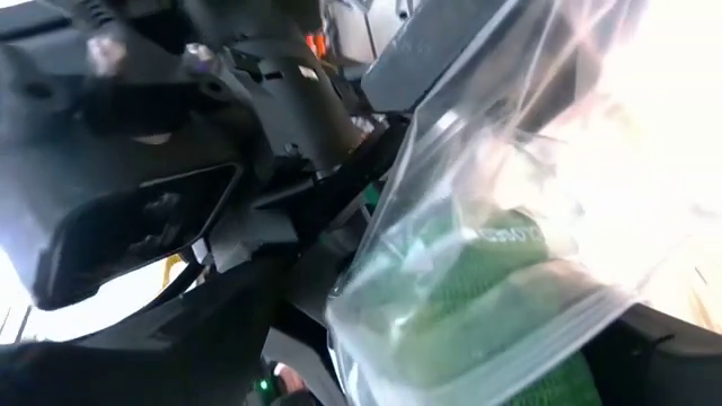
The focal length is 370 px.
camera depth of point (47,365): 4 cm.
point (521,237) camera depth: 7 cm.
spatial distance point (245,302) to point (573,381): 7 cm.
point (521,237) ↔ point (288,314) distance: 7 cm.
range to point (458,358): 7 cm.
point (573,381)/point (288,314) closer to camera: Point (573,381).
